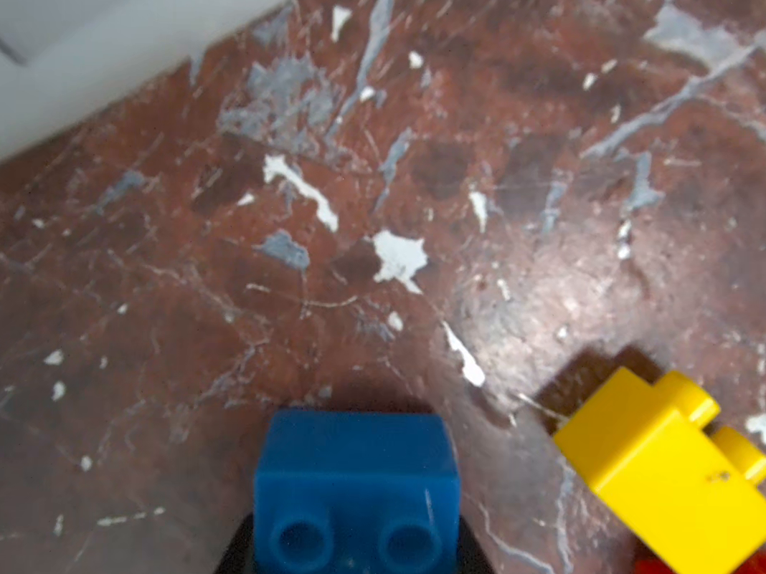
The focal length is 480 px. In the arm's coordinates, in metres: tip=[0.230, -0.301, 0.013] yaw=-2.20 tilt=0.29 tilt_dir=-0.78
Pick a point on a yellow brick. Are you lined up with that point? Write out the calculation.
Yellow brick: pixel (666, 477)
Spot straight below the gripper: (356, 538)
Offset right in the image ≈ 0.051 m
Offset up in the image ≈ 0.020 m
Image right, in the arm's axes = (cos(yaw), sin(yaw)) = (cos(-2.20), sin(-2.20)) = (-0.589, -0.808)
Image up, in the arm's axes = (-sin(yaw), cos(yaw)) = (0.808, -0.589)
Move = offset right × image right + offset up × image up = 0.051 × (-0.589, -0.808) + 0.020 × (0.808, -0.589) = (-0.014, -0.053) m
New position = tip + move = (0.230, -0.301) + (-0.014, -0.053) = (0.216, -0.354) m
Length of the move = √((-0.014)² + (-0.053)²) = 0.055 m
Lined up (within 0.02 m)? 0.055 ≥ 0.02, so no
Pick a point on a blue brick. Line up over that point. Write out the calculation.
Blue brick: pixel (354, 534)
Spot straight below the gripper: (356, 538)
Offset right in the image ≈ -0.001 m
Offset up in the image ≈ 0.017 m
Image right, in the arm's axes = (cos(yaw), sin(yaw)) = (cos(-2.20), sin(-2.20)) = (-0.589, -0.808)
Image up, in the arm's axes = (-sin(yaw), cos(yaw)) = (0.808, -0.589)
Move = offset right × image right + offset up × image up = -0.001 × (-0.589, -0.808) + 0.017 × (0.808, -0.589) = (0.014, -0.009) m
New position = tip + move = (0.230, -0.301) + (0.014, -0.009) = (0.244, -0.310) m
Length of the move = √(0.014² + (-0.009)²) = 0.017 m
Lined up before the move (within 0.02 m)? 0.017 < 0.02, so yes
